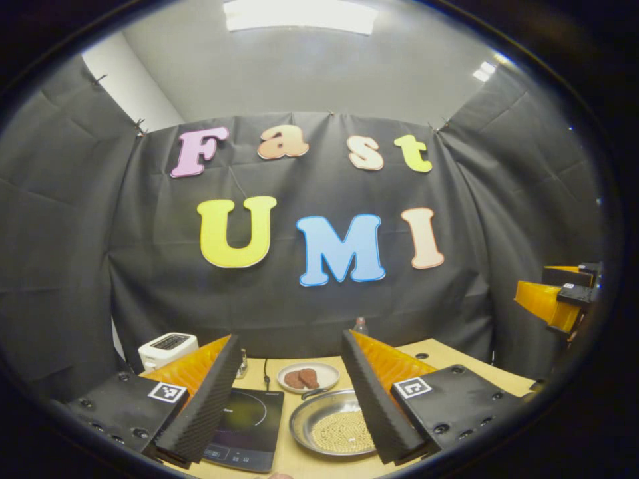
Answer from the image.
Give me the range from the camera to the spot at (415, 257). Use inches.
35.3 in

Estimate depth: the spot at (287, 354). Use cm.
77.7 cm

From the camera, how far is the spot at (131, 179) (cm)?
77.6 cm

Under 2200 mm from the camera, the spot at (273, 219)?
yes

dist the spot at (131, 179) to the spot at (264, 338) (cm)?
117.0 cm

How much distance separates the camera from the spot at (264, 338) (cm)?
77.8 cm

